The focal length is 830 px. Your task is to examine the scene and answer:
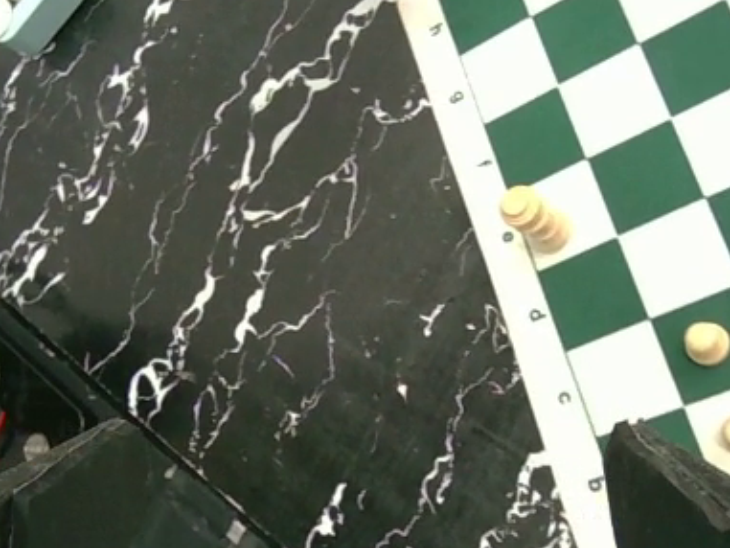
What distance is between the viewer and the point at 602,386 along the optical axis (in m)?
0.327

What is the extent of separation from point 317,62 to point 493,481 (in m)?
0.230

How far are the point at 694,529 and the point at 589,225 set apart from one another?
256mm

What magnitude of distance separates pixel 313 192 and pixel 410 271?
0.072 meters

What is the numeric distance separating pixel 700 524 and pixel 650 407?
0.759 feet

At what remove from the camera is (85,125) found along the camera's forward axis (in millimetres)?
521

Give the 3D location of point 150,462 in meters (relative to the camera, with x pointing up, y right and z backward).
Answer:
(-0.102, -0.115, -0.447)

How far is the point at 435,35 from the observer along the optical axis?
40.2 cm

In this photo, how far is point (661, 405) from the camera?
31.4cm

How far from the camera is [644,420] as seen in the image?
1.037 feet

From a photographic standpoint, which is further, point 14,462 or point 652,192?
point 14,462

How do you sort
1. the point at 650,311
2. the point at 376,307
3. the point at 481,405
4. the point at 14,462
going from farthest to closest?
the point at 14,462, the point at 376,307, the point at 481,405, the point at 650,311

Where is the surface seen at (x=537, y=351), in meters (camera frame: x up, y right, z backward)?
(-0.033, 0.072, -0.344)

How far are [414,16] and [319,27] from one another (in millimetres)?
57

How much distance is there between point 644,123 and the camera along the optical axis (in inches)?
13.42

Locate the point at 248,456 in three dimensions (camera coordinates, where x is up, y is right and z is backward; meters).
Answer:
(-0.092, -0.058, -0.412)

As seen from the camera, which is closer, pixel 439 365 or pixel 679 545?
pixel 679 545

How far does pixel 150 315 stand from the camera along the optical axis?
0.464 metres

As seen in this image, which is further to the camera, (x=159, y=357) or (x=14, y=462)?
(x=14, y=462)

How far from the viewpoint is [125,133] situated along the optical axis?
1.645 ft

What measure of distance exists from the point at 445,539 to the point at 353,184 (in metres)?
0.173

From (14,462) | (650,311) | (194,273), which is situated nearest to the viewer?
(650,311)

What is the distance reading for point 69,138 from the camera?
1.725ft
